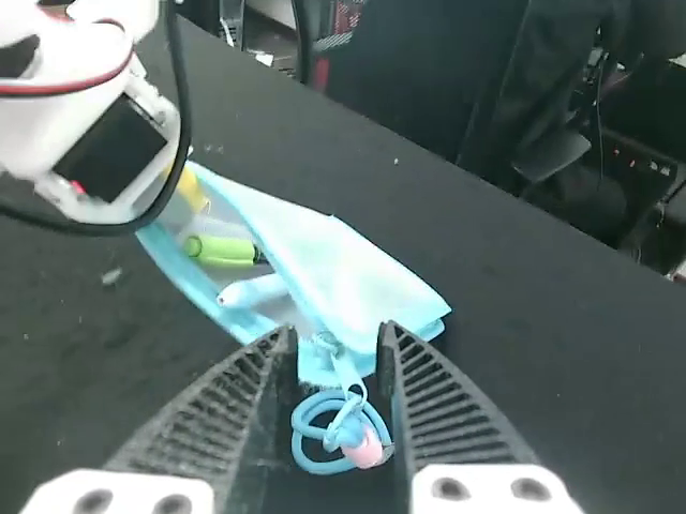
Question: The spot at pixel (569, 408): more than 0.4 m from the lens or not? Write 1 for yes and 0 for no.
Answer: 0

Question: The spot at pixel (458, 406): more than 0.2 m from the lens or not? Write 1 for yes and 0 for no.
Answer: 0

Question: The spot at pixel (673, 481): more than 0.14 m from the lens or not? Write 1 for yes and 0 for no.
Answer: 1

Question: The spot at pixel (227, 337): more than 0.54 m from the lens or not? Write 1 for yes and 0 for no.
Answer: 0

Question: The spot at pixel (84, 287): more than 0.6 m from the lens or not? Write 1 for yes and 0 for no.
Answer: 0

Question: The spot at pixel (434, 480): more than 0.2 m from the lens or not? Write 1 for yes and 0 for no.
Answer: 0

